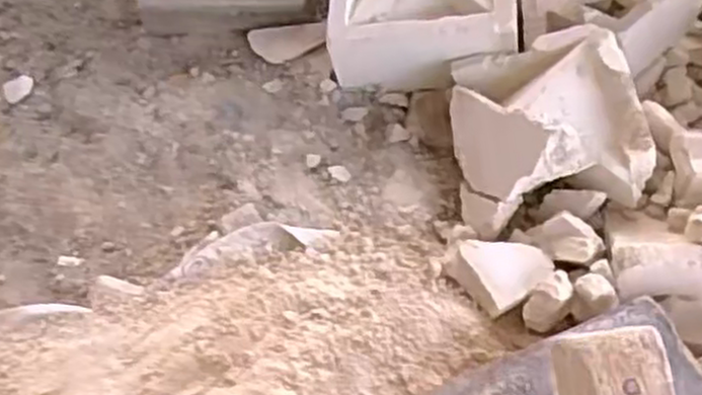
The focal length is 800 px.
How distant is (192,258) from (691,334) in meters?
0.451

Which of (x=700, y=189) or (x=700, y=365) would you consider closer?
(x=700, y=365)

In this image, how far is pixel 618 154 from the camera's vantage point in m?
0.735

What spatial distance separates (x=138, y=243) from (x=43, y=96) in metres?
0.260

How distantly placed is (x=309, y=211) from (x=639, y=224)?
0.316 metres

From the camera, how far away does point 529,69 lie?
31.73 inches

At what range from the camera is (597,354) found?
0.423 m

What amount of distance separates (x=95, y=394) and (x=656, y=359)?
1.444ft

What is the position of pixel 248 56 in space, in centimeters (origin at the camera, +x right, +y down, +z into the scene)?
(-12.2, -16.9, 94.8)

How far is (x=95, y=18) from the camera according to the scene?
1.002 meters

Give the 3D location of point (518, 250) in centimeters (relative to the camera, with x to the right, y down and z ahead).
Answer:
(14.9, 4.7, 71.7)

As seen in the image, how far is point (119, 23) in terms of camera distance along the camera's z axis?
0.990 m

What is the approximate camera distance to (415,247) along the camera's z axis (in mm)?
757

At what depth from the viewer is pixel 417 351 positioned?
67.5cm

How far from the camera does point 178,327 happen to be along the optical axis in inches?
27.28

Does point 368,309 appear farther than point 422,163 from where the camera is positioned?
No

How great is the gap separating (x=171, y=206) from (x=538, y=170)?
376 millimetres

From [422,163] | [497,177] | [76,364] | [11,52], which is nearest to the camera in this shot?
[76,364]

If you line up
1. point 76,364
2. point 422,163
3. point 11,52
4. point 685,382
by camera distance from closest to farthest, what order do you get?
1. point 685,382
2. point 76,364
3. point 422,163
4. point 11,52

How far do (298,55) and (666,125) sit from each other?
407 millimetres

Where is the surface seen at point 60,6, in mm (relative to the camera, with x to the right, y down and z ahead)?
(-379, -249, 1025)

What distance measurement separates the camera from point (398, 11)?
33.39 inches

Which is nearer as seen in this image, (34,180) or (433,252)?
(433,252)
